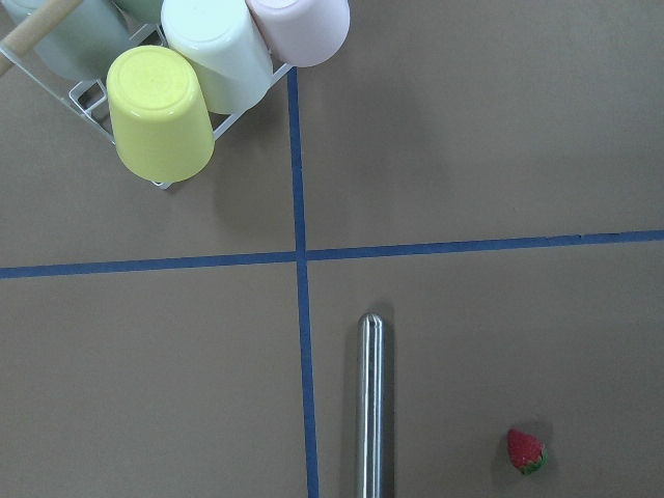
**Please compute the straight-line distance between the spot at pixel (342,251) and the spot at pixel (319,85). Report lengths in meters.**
approx. 0.167 meters

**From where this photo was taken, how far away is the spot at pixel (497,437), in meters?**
approx. 0.435 meters

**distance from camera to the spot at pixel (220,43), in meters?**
approx. 0.321 meters

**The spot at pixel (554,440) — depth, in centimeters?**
approx. 43.5 centimeters

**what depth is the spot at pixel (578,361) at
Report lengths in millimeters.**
approx. 444 millimeters

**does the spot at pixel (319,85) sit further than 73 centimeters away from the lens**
nope

